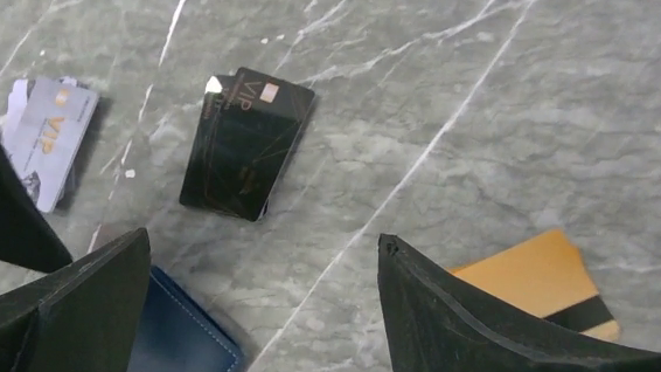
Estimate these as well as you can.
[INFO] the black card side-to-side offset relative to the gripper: left: 10 mm
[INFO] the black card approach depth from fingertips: 152 mm
